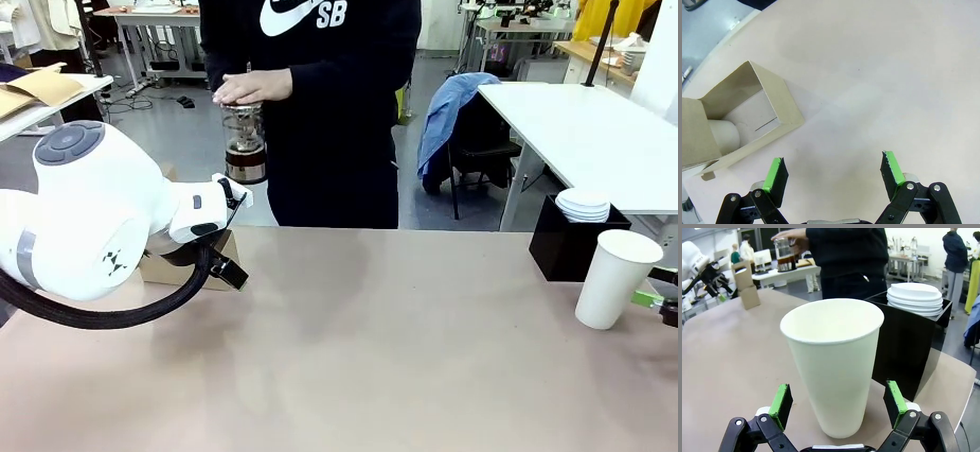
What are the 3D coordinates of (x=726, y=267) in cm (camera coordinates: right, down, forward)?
(-384.3, -281.5, 503.5)

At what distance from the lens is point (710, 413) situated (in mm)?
245

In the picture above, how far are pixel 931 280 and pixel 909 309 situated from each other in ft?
20.289

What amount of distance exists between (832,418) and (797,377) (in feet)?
0.538

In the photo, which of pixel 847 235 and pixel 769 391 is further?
pixel 847 235

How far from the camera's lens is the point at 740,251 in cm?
351.9

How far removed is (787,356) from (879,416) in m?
0.238

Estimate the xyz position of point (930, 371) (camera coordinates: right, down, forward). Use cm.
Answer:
(16.6, 4.6, 24.9)

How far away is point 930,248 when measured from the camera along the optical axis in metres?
4.310

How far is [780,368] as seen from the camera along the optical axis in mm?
345

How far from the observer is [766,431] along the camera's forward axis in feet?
0.266

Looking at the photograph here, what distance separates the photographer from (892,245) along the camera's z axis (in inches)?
176.33

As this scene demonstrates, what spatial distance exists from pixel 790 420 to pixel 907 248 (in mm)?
5269

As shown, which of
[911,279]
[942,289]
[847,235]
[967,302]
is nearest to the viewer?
[847,235]

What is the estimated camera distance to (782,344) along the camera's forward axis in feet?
1.395

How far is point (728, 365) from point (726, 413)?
0.507 ft

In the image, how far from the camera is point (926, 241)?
4.241 metres

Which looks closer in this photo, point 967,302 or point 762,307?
point 762,307

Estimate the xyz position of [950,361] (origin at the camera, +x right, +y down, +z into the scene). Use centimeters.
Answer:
(26.3, 3.9, 30.8)

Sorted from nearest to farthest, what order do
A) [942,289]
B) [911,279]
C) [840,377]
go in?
[840,377] → [942,289] → [911,279]

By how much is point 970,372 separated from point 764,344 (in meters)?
0.502

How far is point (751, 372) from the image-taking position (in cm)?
34.2
